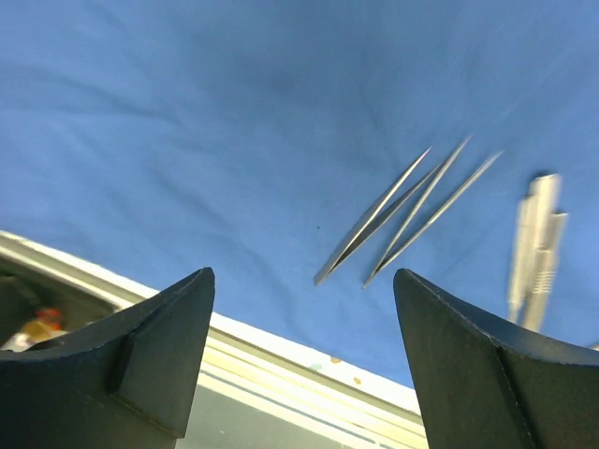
remaining end effector advance to the tweezers seen at (371, 220)? Measure in cm.
Roughly 7.5cm

Relative to the gripper, is the tweezers seen at (371, 220) on the left?
No

